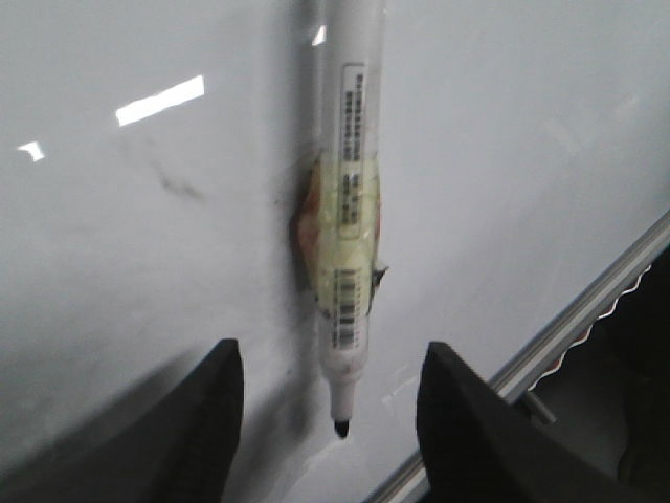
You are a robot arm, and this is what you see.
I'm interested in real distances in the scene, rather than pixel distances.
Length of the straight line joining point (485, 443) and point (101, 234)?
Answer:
approximately 93 millimeters
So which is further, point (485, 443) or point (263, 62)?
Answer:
point (263, 62)
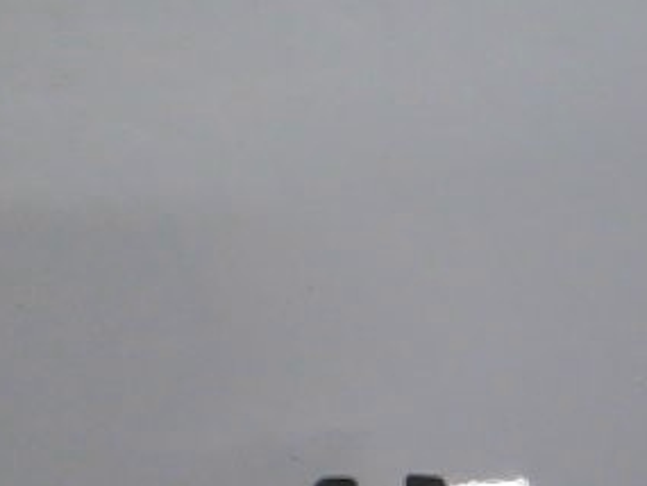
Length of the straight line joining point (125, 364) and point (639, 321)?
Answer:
approximately 75 millimeters
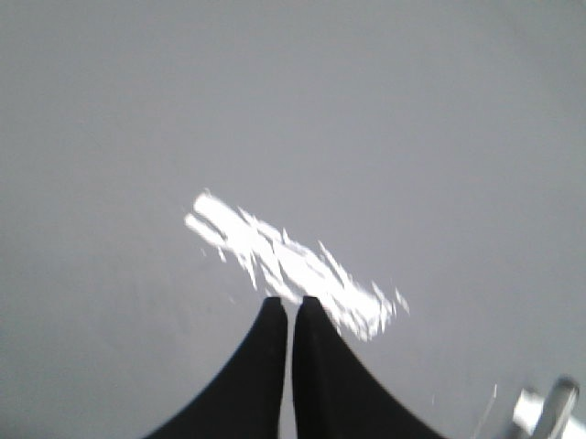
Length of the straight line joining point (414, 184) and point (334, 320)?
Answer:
approximately 116 millimeters
